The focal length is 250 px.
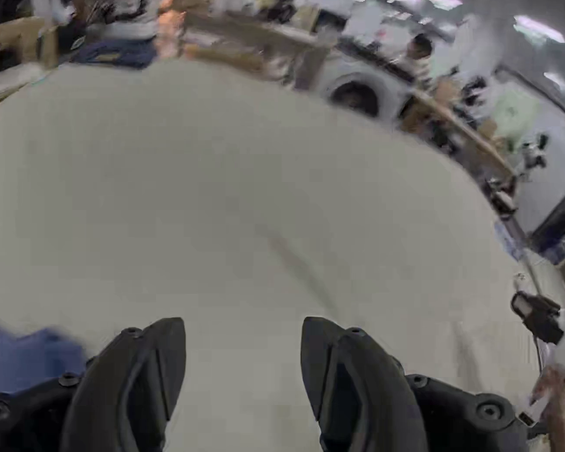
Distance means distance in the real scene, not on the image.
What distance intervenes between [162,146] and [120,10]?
357.3 cm

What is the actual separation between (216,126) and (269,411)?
0.50 m

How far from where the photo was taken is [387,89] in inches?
50.23

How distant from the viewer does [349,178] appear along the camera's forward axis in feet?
1.81

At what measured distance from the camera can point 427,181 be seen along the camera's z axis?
78.7 centimetres

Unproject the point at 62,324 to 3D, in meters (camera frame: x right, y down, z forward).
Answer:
(-0.209, 0.104, 0.166)

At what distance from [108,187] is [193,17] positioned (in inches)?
53.95

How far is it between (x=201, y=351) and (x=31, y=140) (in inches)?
17.84

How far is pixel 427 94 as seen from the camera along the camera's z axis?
1620 millimetres

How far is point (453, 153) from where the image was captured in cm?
376.7

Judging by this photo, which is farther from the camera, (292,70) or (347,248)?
(292,70)

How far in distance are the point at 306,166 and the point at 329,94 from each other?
3.465 ft

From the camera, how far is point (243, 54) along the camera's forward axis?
1555mm

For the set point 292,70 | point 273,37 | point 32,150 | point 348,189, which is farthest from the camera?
point 292,70

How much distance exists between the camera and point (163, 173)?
0.34 meters

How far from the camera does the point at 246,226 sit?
346mm

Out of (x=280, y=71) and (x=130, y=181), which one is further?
(x=280, y=71)

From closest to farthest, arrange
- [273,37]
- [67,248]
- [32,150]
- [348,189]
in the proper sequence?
[67,248] → [32,150] → [348,189] → [273,37]

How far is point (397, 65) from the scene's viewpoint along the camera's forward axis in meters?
1.17

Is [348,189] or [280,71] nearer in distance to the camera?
[348,189]

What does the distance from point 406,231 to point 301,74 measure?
4.260 ft

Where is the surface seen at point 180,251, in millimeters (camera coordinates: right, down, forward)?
(-121, 32, 279)

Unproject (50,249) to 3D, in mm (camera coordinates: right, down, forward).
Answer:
(-262, 32, 199)
